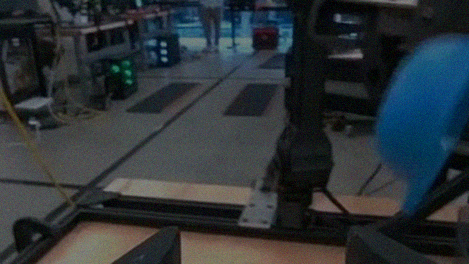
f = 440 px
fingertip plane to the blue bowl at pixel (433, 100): 46 millimeters.
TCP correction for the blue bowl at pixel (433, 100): Right by 59 millimeters; up by 30 millimeters.
